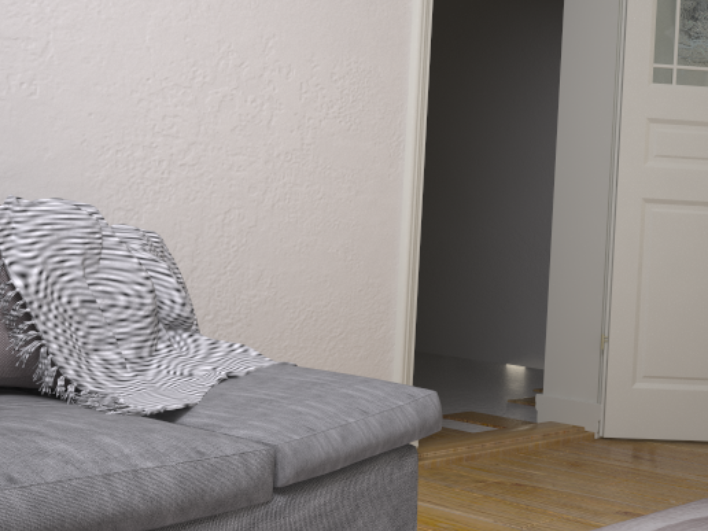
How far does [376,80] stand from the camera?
3816mm

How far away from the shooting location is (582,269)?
4.85 m

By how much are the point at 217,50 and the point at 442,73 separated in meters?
4.59

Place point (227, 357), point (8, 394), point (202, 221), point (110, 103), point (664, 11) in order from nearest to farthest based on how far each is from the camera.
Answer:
1. point (8, 394)
2. point (227, 357)
3. point (110, 103)
4. point (202, 221)
5. point (664, 11)

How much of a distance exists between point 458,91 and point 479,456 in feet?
12.8

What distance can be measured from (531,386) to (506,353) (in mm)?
1009

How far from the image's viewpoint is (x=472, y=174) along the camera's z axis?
7.64 metres

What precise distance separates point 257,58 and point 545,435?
197cm

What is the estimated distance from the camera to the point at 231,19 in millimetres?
3402

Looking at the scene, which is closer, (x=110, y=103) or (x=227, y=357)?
(x=227, y=357)

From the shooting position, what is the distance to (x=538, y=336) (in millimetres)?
7258

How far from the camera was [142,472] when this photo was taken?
1.89 metres

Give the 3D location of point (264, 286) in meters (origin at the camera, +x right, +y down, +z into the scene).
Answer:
(-0.26, 0.06, 3.55)

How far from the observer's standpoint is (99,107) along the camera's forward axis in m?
3.13

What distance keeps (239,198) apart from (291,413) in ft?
4.38

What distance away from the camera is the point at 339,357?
3.78 meters

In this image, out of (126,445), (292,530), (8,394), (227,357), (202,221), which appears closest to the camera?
(126,445)

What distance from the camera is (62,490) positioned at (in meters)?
1.79

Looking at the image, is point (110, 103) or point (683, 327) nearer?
point (110, 103)

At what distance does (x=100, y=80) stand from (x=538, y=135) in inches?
177

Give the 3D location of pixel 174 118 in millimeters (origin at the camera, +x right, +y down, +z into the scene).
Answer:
(-474, -392, 3295)

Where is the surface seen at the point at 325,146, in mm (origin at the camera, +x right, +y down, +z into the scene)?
(-83, -360, 3683)
